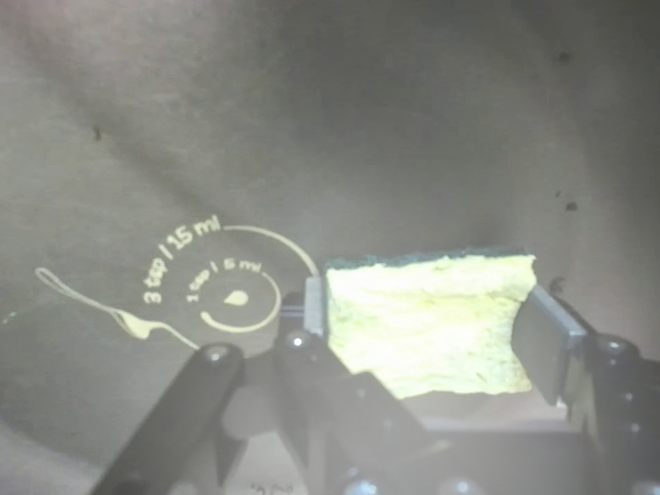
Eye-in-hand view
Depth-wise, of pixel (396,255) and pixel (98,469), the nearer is pixel (396,255).
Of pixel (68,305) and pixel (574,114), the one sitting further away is pixel (68,305).
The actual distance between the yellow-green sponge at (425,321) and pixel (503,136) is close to 5.8 centimeters.
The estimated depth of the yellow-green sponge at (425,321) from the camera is 15.6 centimeters.
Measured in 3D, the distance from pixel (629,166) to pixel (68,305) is 18.0 centimeters.
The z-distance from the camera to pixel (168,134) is 13.8 centimeters.
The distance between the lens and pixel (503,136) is 14.3 centimeters.
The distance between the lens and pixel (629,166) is 15.0 centimeters.
